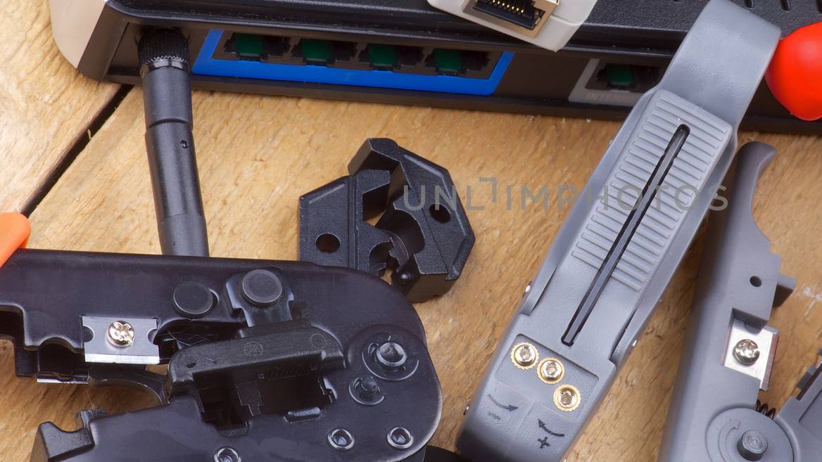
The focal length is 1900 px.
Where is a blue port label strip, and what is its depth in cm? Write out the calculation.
Position in the image: (343, 75)
Edge pixels: (191, 66), (498, 84)
Apparent size = sqrt((498 - 191)^2 + (84 - 66)^2) = 308 px
Actual size ≈ 6.6 cm
Distance = focal length * actual size / apparent size = 1900 * 6.6 / 308 = 40.7 cm
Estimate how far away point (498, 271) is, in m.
0.408
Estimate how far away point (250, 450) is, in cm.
34.0
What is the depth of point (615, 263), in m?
0.375
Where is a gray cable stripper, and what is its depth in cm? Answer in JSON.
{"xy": [616, 250], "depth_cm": 37.6}
